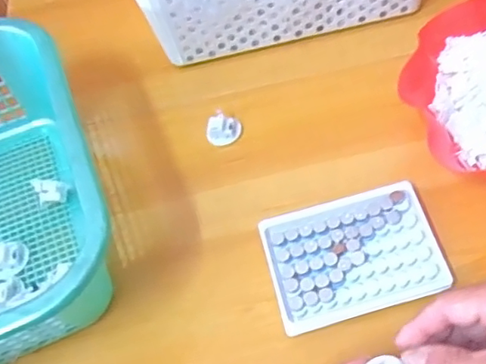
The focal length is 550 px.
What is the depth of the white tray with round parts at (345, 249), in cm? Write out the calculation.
Opposite edges: (272, 283), (435, 234)
Real span ≈ 13.4 cm
Span in the image = √((435 - 272)² + (283 - 234)²) = 170 px
Distance = focal length × real span / span in the image = 550 × 13.4 / 170 = 43.4 cm
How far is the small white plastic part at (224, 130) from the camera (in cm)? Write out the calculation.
Opposite edges: (218, 109), (218, 147)
Real span ≈ 3.5 cm
Span in the image = 147 - 109 = 38 px
Distance = focal length × real span / span in the image = 550 × 3.5 / 38 = 50.7 cm
